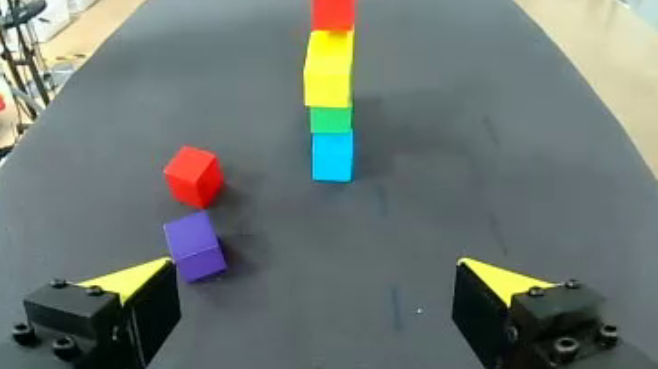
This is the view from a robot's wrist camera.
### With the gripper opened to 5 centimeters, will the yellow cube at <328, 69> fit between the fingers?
Yes

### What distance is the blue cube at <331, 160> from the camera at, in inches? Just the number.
11.4

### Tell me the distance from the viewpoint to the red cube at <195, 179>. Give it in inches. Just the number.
10.0

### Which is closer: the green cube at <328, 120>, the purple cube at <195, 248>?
purple cube

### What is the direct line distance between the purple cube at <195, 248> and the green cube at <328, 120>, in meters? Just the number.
0.129

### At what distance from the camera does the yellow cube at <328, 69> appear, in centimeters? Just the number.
25.4

